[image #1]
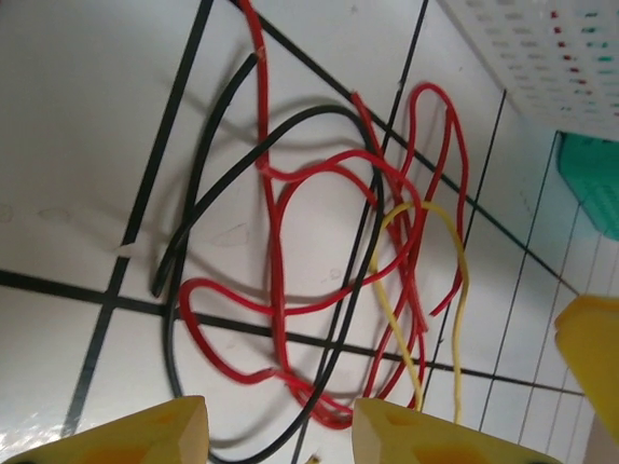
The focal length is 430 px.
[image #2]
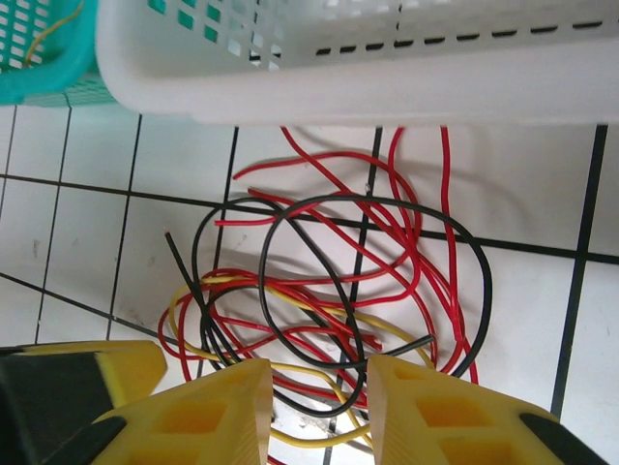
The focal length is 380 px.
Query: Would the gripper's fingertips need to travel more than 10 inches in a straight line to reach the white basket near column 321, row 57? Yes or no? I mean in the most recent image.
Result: No.
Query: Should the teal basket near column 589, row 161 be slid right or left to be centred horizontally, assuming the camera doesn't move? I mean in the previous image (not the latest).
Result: Left.
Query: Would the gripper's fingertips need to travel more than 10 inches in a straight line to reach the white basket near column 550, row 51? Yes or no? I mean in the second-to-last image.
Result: No.
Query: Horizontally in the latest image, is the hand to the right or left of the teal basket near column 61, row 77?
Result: Right.
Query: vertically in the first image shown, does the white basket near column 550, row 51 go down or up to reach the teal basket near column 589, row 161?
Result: Down.
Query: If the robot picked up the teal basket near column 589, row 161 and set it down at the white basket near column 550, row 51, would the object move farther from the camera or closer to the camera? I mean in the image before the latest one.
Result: Closer.
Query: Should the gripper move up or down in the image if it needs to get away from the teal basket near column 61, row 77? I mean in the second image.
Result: Down.
